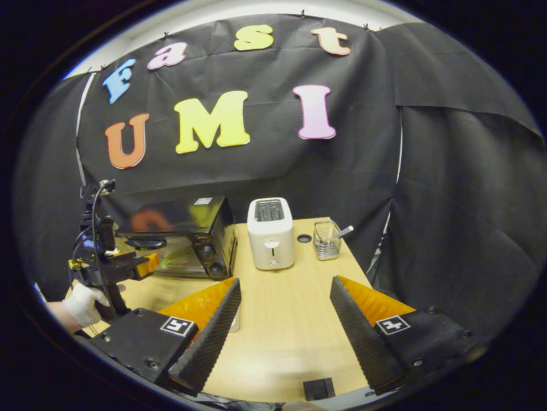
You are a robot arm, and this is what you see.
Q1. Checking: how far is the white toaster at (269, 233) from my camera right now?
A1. About 46.9 centimeters

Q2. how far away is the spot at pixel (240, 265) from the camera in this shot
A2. About 54.5 centimeters

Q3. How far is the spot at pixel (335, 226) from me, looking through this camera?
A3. About 57.9 centimeters

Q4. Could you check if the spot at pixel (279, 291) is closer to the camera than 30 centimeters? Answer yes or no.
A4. No

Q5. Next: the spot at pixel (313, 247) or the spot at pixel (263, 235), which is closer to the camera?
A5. The spot at pixel (263, 235)

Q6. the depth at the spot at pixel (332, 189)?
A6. About 86.1 centimeters

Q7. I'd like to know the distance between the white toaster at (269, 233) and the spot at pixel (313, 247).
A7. About 21.6 centimeters

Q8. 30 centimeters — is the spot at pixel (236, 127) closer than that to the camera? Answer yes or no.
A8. No

